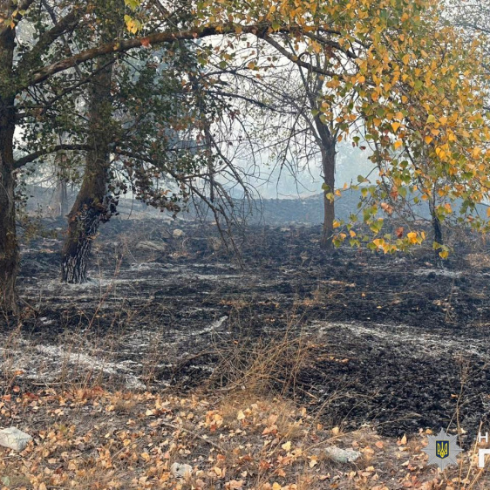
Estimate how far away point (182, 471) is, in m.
4.47
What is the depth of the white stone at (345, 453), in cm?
474.6
